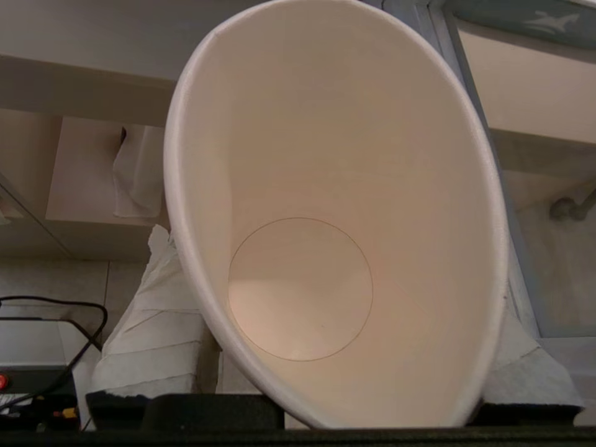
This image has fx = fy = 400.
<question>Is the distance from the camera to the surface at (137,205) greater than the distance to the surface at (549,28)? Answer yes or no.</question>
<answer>yes</answer>
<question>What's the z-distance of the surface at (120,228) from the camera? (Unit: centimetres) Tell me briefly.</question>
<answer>It's roughly 79.6 cm from the lens.</answer>
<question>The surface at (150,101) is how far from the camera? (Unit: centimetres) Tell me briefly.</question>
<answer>Estimated at 36.7 cm.</answer>
